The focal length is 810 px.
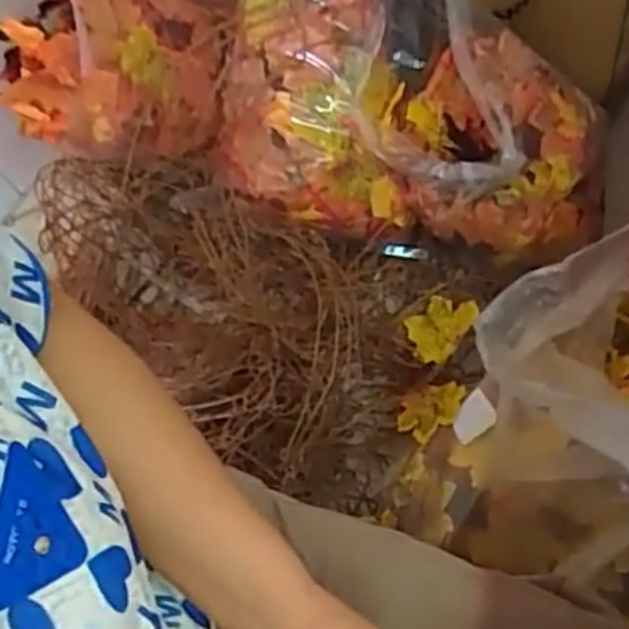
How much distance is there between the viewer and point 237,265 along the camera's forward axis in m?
1.089

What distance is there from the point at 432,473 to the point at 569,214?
0.385 meters

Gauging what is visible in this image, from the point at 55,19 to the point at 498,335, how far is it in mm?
739

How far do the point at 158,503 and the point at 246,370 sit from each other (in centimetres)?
67.1

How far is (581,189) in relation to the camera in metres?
1.037

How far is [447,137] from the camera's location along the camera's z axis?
102.8cm

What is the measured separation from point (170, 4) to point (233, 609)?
0.971 metres

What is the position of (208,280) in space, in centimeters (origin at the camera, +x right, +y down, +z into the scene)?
(-14.6, -4.5, 120.1)

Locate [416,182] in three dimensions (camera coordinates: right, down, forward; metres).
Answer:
(0.137, -0.170, 1.078)

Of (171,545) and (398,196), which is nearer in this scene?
(171,545)

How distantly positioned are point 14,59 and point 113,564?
0.960 meters

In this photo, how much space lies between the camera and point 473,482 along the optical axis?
84.0cm

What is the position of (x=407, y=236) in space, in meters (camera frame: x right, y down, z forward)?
(0.136, -0.110, 1.176)

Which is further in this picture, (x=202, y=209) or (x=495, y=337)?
(x=202, y=209)

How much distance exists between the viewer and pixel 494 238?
40.78 inches

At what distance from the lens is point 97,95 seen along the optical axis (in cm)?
111.8

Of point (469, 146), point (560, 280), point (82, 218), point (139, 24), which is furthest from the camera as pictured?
point (82, 218)

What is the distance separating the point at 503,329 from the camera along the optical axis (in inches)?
33.81

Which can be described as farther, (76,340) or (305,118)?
(305,118)

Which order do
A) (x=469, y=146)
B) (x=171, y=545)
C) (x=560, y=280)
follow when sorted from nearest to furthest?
(x=171, y=545), (x=560, y=280), (x=469, y=146)

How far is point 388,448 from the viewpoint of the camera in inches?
43.07

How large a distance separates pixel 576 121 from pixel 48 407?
0.833 metres

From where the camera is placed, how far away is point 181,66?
116.9cm
